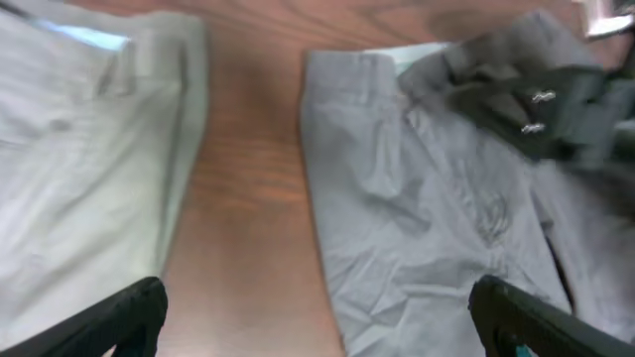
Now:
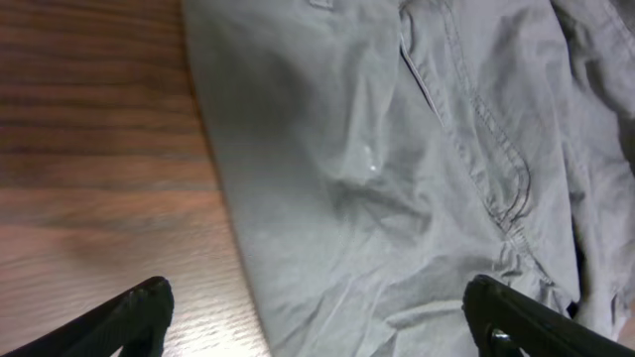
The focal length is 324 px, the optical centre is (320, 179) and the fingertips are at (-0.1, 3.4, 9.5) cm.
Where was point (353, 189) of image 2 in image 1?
[380, 199]
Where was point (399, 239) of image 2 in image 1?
[408, 231]
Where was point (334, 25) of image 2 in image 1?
[368, 113]
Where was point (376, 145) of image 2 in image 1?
[393, 175]
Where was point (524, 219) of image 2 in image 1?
[503, 234]
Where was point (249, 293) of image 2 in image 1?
[315, 244]
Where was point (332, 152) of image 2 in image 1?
[367, 176]
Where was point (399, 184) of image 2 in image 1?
[409, 201]
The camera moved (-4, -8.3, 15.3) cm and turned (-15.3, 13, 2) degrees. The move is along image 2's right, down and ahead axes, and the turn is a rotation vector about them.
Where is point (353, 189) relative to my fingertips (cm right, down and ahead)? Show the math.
Match in image 1: (380, 199)
Lens distortion: small
Corrected for the turn = (380, 199) rotated by (15.3, -13, -2) degrees = (305, 111)
Shift in y = 111 − 189 = -78 px
Pixels from centre = 111 − 179 = -68 px
Depth = (focal length × move down − pixels from centre × move ahead) / shift = (324 × (-8.3) − (-68) × 15.3) / (-78) = (-2689.2 − (-1040.4)) / (-78) = -1648.8 / (-78) = 21.1 cm
Right of the camera = (x − centre x) × depth / focal length = (353 − 320) × 21.1 / 324 = 2.1 cm
Down from the camera = (y − centre y) × depth / focal length = (189 − 179) × 21.1 / 324 = 0.7 cm
From the fingertips = (right, down, depth) − fingertips = (2.1, 0.7, 21.1) − (-0.1, 3.4, 9.5) = (2.2, -2.7, 11.6) cm
Would closing now pinch that exact spot? no
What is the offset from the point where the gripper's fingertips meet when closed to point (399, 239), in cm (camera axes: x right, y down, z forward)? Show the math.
Match in image 1: (408, 231)
Lens distortion: small
Corrected for the turn = (408, 231) rotated by (15.3, -13, -2) degrees = (332, 142)
Shift in y = 142 − 239 = -97 px
Pixels from centre = 142 − 179 = -37 px
Depth = (focal length × move down − pixels from centre × move ahead) / shift = (324 × (-8.3) − (-37) × 15.3) / (-97) = (-2689.2 − (-566.1)) / (-97) = -2123.1 / (-97) = 21.9 cm
Right of the camera = (x − centre x) × depth / focal length = (399 − 320) × 21.9 / 324 = 5.3 cm
Down from the camera = (y − centre y) × depth / focal length = (239 − 179) × 21.9 / 324 = 4.1 cm
From the fingertips = (right, down, depth) − fingertips = (5.3, 4.1, 21.9) − (-0.1, 3.4, 9.5) = (5.4, 0.7, 12.4) cm
Would closing now pinch that exact spot? no
